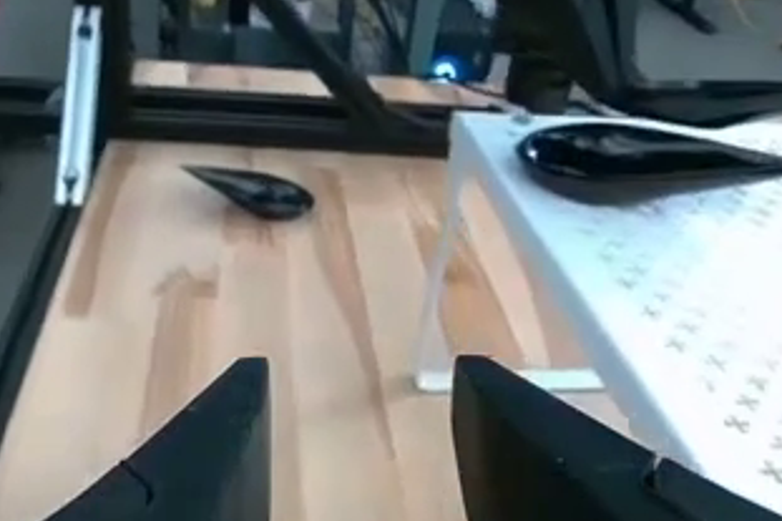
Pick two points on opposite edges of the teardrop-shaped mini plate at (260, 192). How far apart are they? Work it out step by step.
Physical span ≈ 7.9 cm
Edge pixels: (199, 180), (309, 207)
Span in pixels = sqrt((309 - 199)^2 + (207 - 180)^2) = 113 px
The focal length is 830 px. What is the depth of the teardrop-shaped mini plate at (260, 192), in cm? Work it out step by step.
Depth = focal length * physical span / span in pixels = 830 * 7.9 / 113 = 58.0 cm
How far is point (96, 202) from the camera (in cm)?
57.1
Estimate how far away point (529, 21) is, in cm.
28.8
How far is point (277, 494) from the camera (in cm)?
36.6
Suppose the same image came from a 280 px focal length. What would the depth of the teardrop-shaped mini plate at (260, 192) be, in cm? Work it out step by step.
Depth = focal length * physical span / span in pixels = 280 * 7.9 / 113 = 19.6 cm
